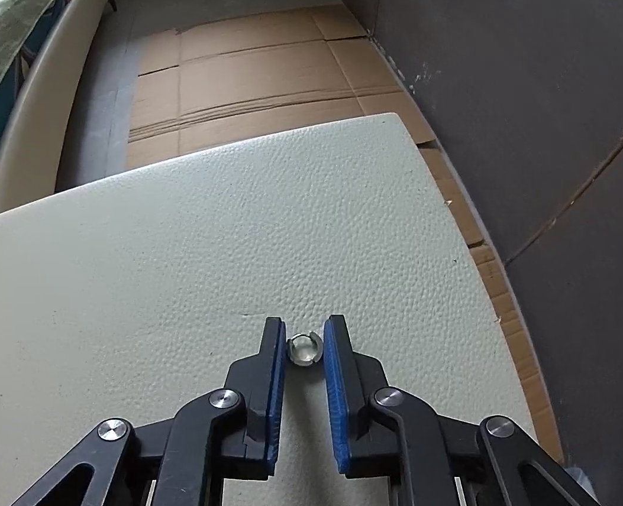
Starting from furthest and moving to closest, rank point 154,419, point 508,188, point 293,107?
point 293,107 > point 508,188 > point 154,419

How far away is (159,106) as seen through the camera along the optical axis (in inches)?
31.31

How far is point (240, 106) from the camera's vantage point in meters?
0.79

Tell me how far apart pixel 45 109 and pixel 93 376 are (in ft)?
2.25

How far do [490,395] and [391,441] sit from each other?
66 mm

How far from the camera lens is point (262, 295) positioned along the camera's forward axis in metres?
0.14

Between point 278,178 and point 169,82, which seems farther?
point 169,82

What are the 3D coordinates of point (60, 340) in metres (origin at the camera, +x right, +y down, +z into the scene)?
(-0.105, 0.038, 0.125)

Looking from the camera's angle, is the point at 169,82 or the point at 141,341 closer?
the point at 141,341

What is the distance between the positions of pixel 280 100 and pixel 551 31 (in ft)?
1.98

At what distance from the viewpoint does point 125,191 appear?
0.15 metres

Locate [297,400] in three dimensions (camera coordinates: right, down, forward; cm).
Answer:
(-0.4, 5.1, 11.9)

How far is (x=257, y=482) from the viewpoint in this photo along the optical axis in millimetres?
106

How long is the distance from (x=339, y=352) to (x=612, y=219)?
1.513ft

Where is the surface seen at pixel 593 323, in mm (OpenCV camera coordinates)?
(412, 108, 410)

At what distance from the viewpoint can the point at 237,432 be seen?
7.4 centimetres

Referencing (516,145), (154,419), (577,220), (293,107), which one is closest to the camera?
(154,419)

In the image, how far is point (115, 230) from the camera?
14.7cm

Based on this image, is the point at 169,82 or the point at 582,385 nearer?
the point at 582,385

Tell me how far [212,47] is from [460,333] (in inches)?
41.29

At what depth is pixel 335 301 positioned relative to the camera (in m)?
0.13

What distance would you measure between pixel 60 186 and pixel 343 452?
0.87 meters

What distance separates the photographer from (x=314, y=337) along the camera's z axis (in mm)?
125
